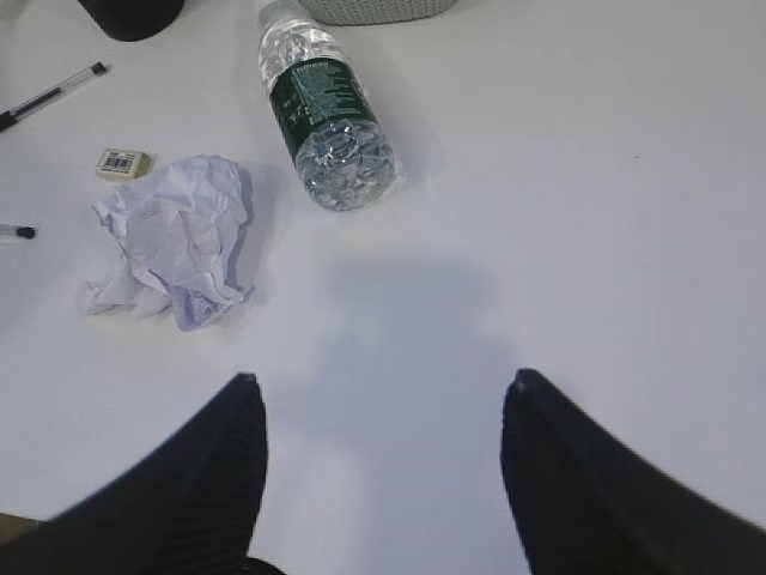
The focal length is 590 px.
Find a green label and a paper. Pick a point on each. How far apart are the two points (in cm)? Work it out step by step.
Green label: at (315, 92), depth: about 35.5 cm
Paper: at (174, 221), depth: about 34.1 cm
Gap across the image: about 11.2 cm
Depth gap = 35.5 - 34.1 = 1.4 cm
Total distance = sqrt(gap across the image^2 + depth gap^2) = sqrt(11.2^2 + 1.4^2) = 11.3 cm
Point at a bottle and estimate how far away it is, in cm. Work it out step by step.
Location: (336, 143)
Edges: (279, 123), (357, 84)
Apparent size = sqrt((357 - 279)^2 + (123 - 84)^2) = 87 px
Physical size: about 5.5 cm
Distance from the camera = focal length * physical size / apparent size = 590 * 5.5 / 87 = 37.3 cm
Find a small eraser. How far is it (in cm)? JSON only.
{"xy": [121, 164], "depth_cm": 42.8}
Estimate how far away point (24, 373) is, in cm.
39.1
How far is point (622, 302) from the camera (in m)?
0.333
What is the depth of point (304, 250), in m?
0.384
